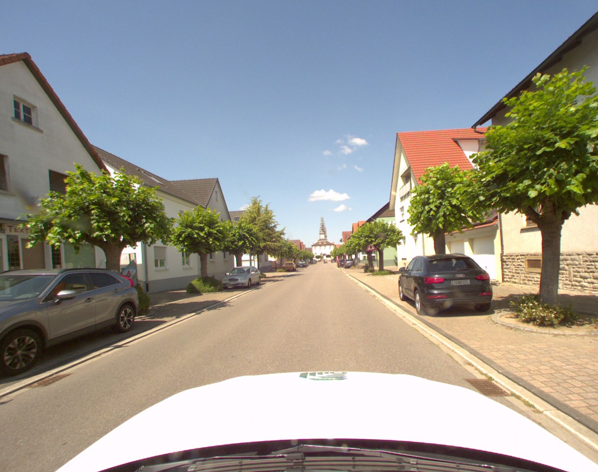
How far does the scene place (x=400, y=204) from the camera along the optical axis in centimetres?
2910

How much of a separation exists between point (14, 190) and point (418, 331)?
43.8ft

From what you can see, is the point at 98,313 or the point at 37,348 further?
the point at 98,313

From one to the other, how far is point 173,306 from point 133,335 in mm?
5047

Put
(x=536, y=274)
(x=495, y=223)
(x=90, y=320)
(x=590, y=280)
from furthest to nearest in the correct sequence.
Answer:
(x=495, y=223)
(x=536, y=274)
(x=590, y=280)
(x=90, y=320)

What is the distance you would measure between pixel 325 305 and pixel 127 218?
6475mm

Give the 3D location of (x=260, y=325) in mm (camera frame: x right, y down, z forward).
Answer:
(-934, 2186, 7100)

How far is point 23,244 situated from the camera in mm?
10718

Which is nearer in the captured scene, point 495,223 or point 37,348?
point 37,348

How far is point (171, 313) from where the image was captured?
32.9 feet

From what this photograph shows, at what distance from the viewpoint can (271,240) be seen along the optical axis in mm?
31240

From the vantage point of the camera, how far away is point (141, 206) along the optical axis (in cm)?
971

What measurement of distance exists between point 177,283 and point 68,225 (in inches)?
495

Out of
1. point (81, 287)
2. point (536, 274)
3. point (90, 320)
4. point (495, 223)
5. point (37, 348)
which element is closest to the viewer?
point (37, 348)

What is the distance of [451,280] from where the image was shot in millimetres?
6917

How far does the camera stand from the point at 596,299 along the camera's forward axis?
7.08 metres

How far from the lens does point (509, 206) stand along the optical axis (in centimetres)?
615

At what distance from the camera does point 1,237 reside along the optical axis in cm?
995

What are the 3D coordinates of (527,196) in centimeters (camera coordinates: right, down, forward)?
(458, -77, 565)

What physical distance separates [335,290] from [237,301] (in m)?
4.79

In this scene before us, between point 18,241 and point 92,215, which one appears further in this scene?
point 18,241

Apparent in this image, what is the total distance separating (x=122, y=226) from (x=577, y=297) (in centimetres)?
1303

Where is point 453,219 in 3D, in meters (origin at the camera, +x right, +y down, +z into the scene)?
(5.47, -0.57, 10.03)
